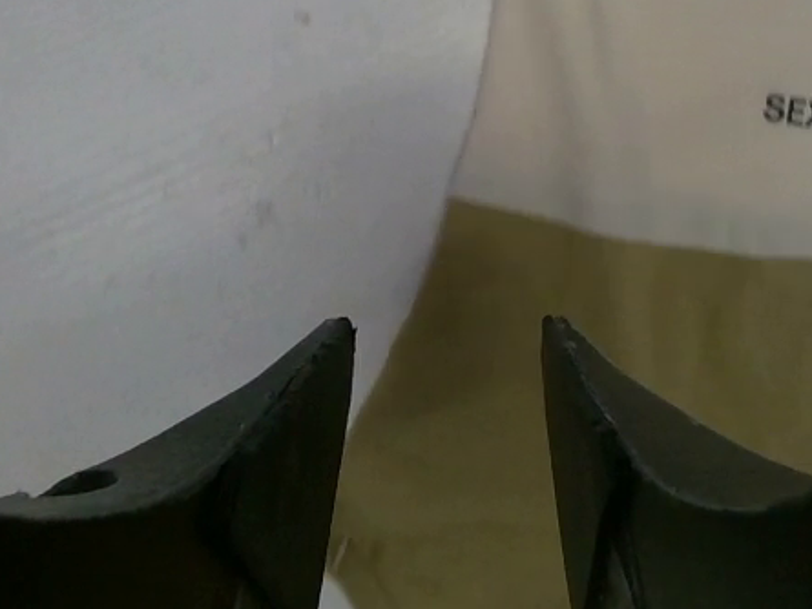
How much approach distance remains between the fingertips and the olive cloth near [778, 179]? about 5 centimeters
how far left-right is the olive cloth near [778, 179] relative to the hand right by 8 centimeters
